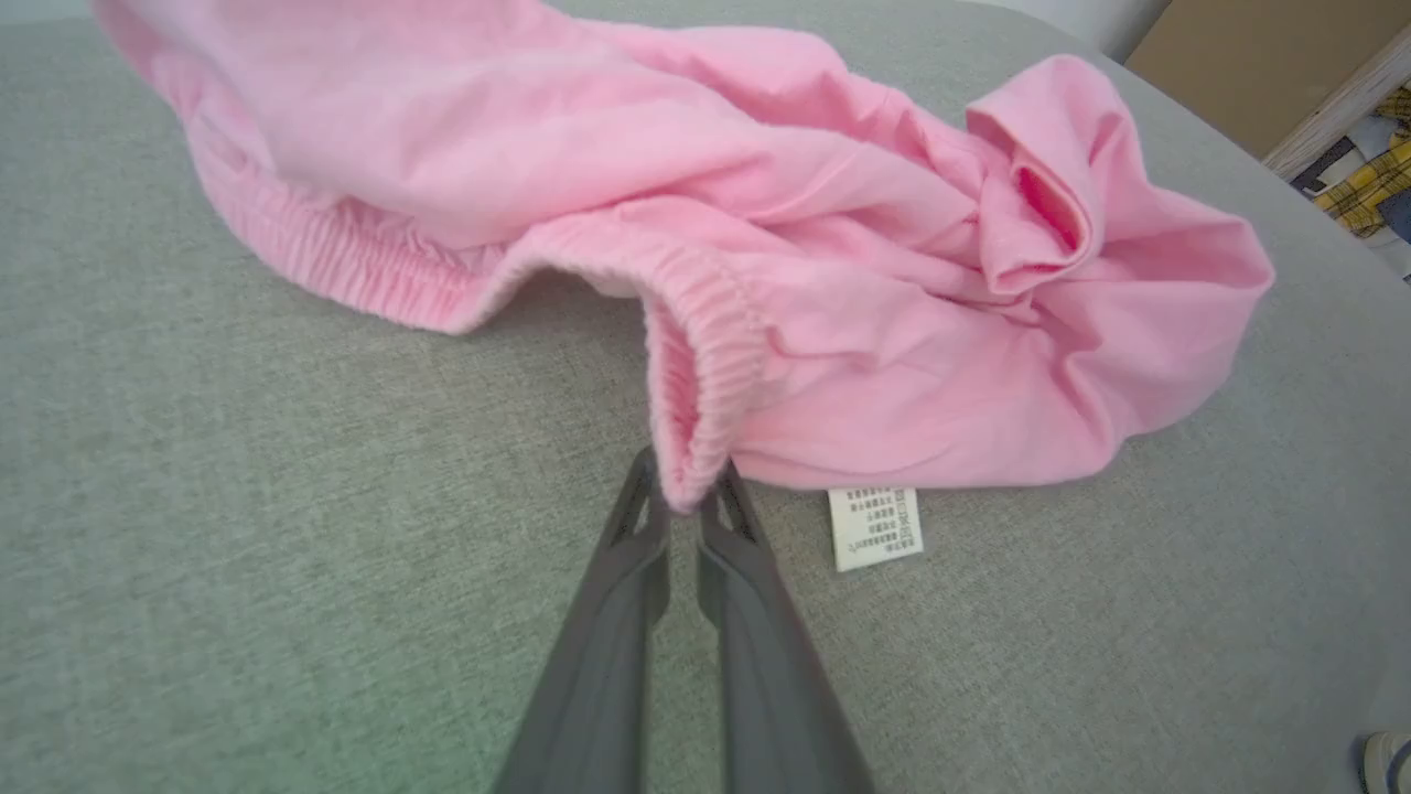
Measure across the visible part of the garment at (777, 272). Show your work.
Actual span ~ 26.9 cm
Edges: (220, 215), (1248, 321)
Span in the image = sqrt((1248 - 220)**2 + (321 - 215)**2) = 1033 px
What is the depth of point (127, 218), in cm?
13.4
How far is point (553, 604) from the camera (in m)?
0.113
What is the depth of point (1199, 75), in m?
0.764
